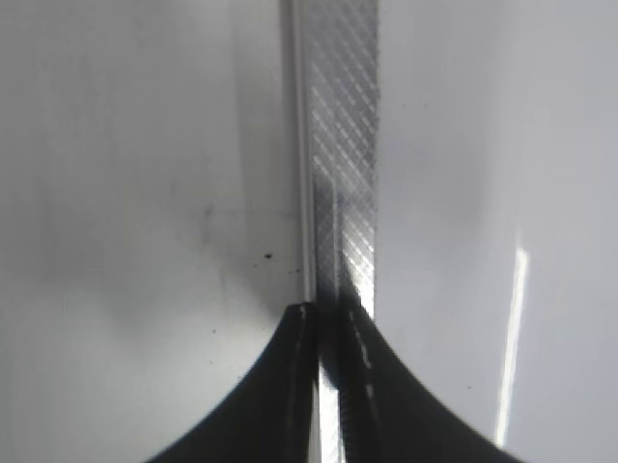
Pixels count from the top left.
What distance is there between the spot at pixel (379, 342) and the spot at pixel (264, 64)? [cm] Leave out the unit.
6.5
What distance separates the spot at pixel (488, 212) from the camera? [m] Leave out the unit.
0.126
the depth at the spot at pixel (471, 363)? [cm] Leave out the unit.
14.0
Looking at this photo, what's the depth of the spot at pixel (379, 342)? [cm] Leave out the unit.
9.6
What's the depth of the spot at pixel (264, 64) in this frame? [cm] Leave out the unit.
10.6
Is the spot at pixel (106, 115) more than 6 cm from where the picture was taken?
yes
